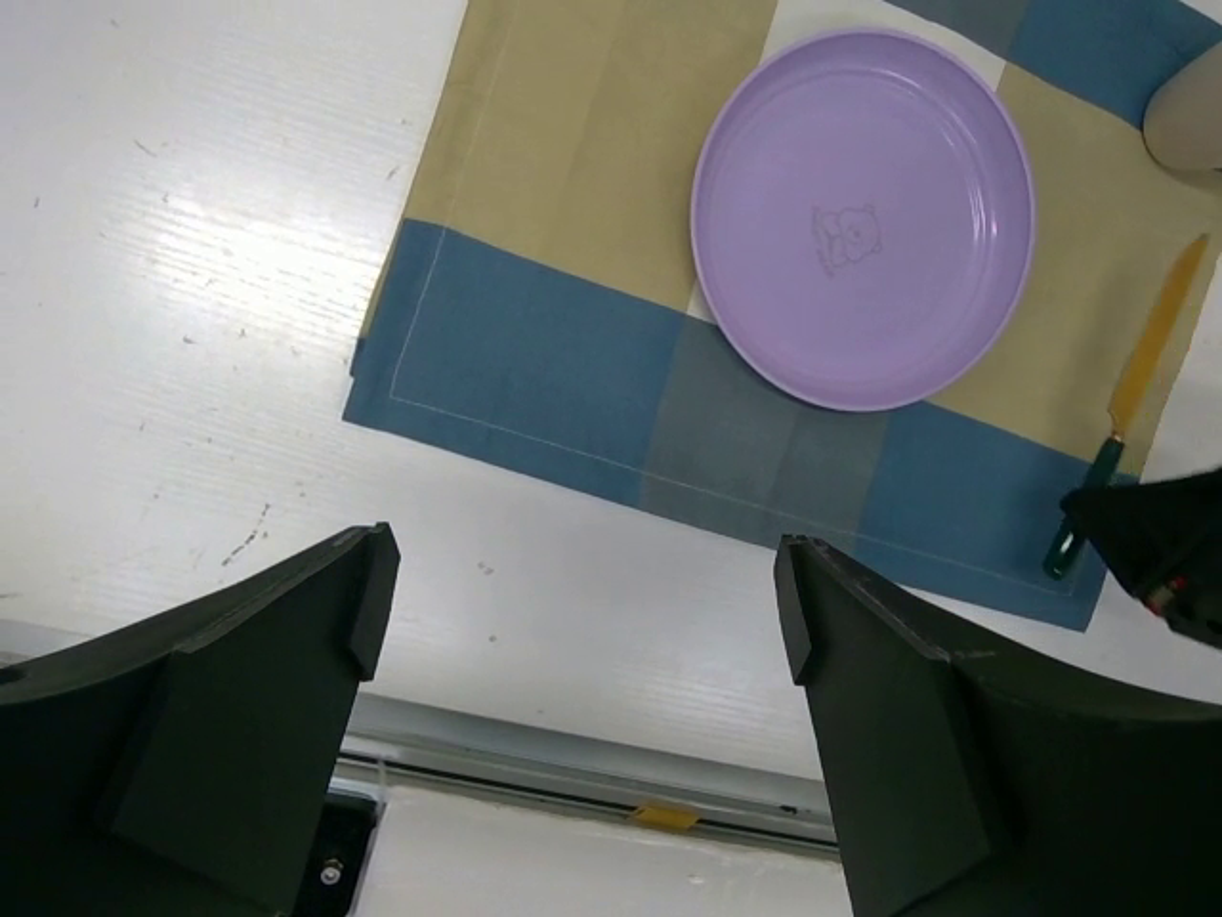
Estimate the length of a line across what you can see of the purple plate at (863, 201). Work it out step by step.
Real span ~ 19.5 cm
Opposite edges: (692, 220), (1033, 220)
Span in the image = 1033 - 692 = 341 px
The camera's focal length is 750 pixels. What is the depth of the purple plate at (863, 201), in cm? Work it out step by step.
Distance from the camera = focal length * real span / span in the image = 750 * 19.5 / 341 = 42.9 cm
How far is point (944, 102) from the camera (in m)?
0.41
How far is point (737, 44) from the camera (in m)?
0.40
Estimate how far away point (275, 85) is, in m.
0.37
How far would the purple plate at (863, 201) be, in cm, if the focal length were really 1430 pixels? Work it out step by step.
Distance from the camera = focal length * real span / span in the image = 1430 * 19.5 / 341 = 81.8 cm
